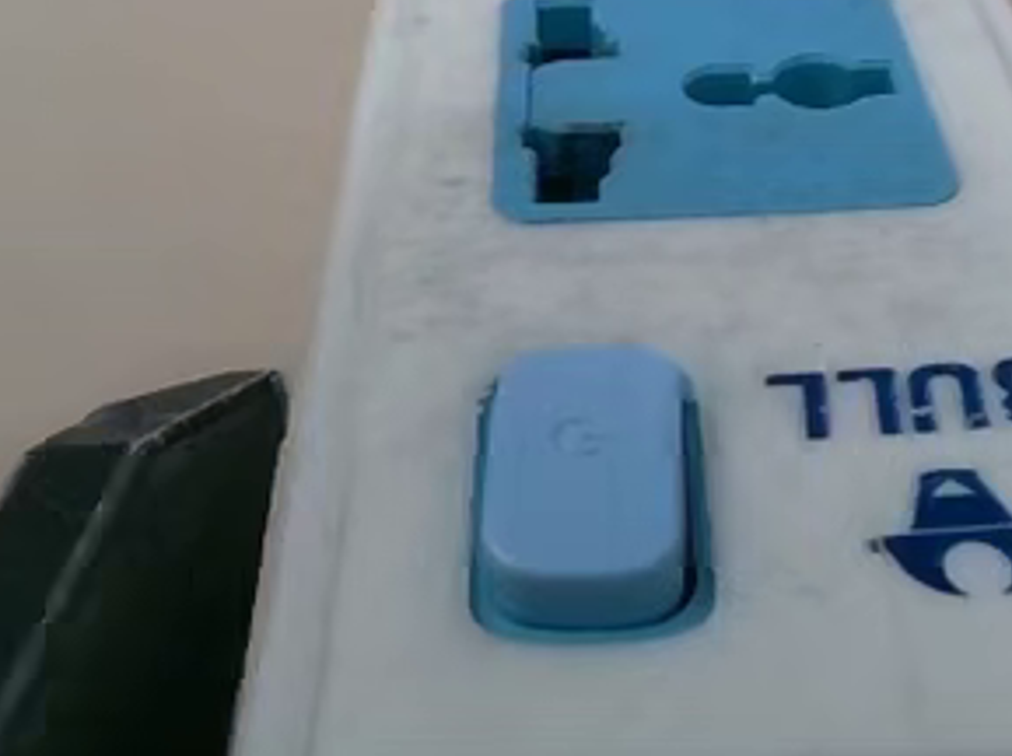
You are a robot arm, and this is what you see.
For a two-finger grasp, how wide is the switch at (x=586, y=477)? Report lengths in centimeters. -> Around 1 cm
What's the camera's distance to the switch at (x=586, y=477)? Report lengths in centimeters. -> Around 7 cm
